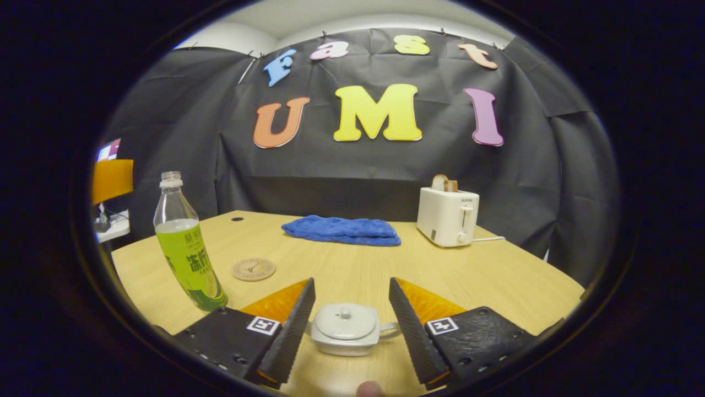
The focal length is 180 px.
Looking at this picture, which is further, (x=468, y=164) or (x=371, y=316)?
(x=468, y=164)

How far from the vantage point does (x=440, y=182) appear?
1.658ft

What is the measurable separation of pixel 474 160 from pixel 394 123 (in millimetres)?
361

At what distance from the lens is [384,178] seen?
0.653m

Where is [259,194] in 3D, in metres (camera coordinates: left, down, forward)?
(0.473, -0.047, 0.782)

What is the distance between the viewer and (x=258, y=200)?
2.592ft

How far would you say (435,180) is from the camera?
545 mm

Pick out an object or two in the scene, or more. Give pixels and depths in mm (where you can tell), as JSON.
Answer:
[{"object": "round coaster", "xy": [253, 270], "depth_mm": 278}, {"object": "white toaster", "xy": [446, 214], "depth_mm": 409}, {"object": "folded blue cloth", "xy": [341, 228], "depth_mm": 541}, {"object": "small white teapot", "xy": [346, 329], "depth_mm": 104}, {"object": "bottle", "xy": [185, 248]}, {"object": "table", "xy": [496, 275]}]

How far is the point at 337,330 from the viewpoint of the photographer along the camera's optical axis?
10.3 centimetres

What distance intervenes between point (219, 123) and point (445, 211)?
124.2 centimetres

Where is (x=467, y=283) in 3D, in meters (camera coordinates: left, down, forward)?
(-0.212, 0.169, 0.244)

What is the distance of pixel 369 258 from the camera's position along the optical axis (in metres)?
0.383

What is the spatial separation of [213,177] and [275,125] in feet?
1.644

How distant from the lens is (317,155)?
70.1 cm

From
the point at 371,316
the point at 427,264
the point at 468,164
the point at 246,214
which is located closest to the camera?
the point at 371,316

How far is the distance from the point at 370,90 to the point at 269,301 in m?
0.830

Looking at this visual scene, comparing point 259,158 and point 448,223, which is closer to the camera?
point 448,223

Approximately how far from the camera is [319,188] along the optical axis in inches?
28.10
